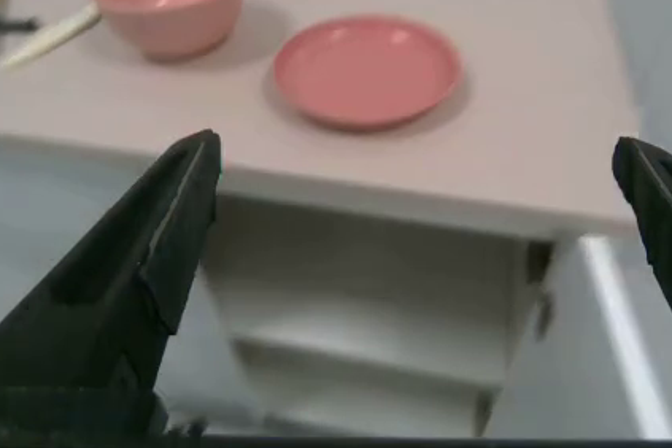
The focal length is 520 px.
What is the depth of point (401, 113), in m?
0.436
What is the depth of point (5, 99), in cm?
46.6
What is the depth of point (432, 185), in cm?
39.4
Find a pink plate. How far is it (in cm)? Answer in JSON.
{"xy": [369, 69], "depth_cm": 49.6}
